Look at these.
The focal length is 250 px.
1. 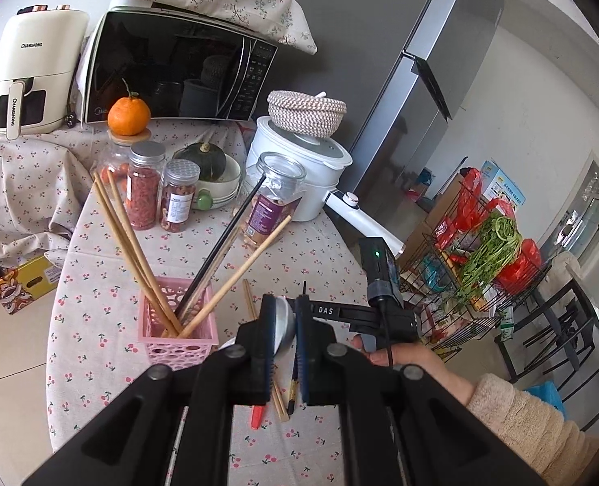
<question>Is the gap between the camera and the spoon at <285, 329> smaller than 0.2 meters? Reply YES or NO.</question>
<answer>YES</answer>
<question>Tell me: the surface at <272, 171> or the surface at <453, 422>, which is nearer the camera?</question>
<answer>The surface at <453, 422></answer>
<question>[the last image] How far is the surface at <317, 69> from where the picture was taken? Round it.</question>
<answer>0.65 meters</answer>
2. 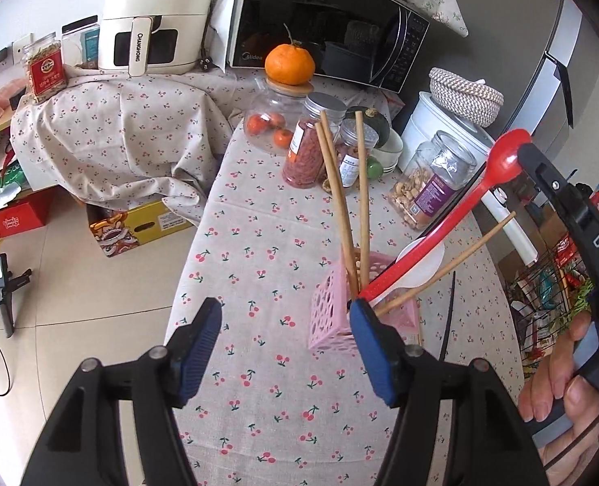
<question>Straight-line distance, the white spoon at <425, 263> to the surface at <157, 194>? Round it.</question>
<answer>0.56 meters</answer>
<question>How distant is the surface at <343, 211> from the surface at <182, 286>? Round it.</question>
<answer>0.20 meters</answer>
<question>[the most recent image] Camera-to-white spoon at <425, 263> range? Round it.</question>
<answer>0.19 meters</answer>
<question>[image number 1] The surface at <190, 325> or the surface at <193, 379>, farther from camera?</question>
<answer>The surface at <190, 325></answer>
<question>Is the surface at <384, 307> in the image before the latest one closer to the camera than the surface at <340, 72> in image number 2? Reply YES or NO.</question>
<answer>YES</answer>
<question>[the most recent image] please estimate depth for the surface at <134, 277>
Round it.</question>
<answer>0.53 meters</answer>
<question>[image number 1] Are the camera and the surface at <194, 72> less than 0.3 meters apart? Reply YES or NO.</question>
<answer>NO</answer>
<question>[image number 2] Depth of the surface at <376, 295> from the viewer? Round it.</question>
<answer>0.20 meters</answer>
